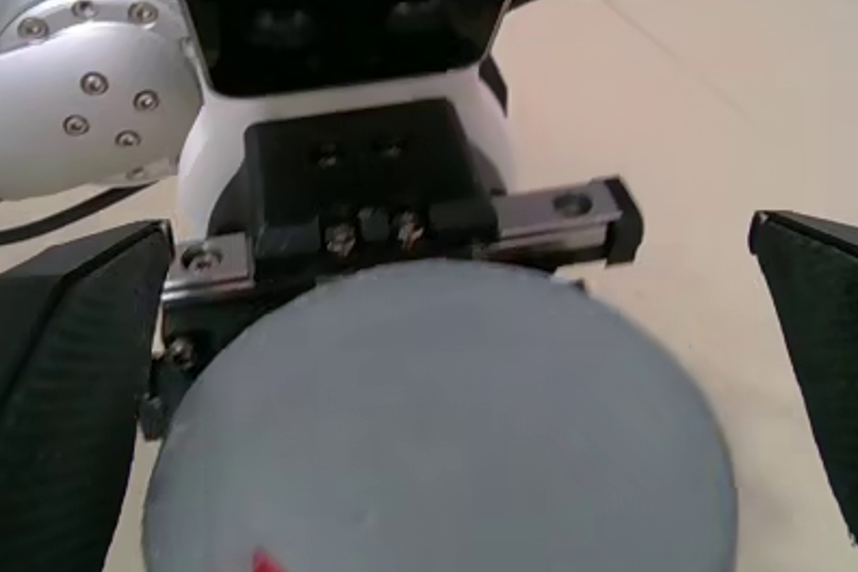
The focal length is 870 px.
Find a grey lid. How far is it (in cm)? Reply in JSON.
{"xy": [451, 440], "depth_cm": 7.5}
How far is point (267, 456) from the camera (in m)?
0.076
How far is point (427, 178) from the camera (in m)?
0.131
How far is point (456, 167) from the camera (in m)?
0.133
